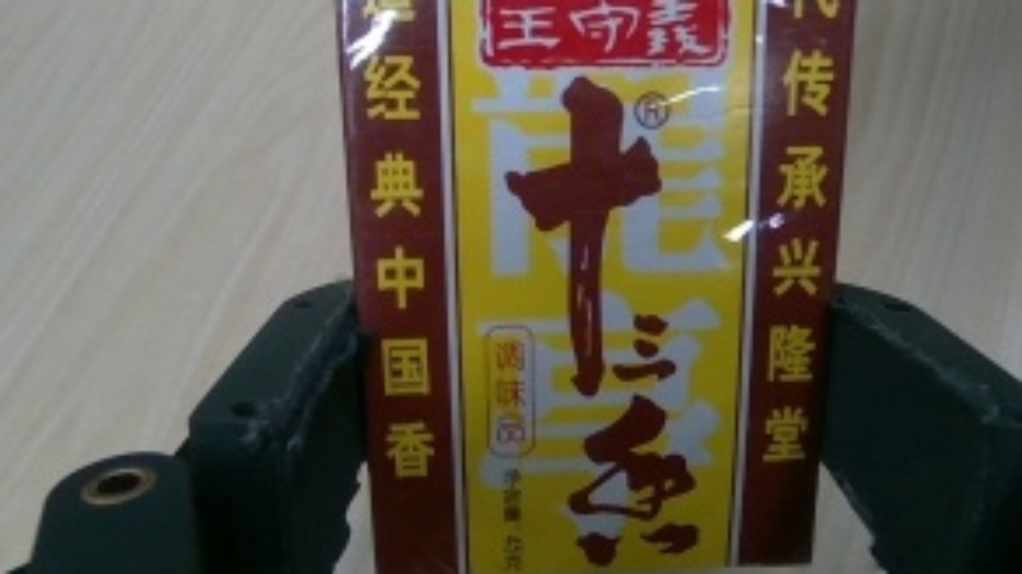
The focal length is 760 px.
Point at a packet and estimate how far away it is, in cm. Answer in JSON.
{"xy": [600, 15], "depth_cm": 7.9}
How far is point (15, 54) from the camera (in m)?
0.33
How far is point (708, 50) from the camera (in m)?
0.08
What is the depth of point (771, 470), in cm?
9.1
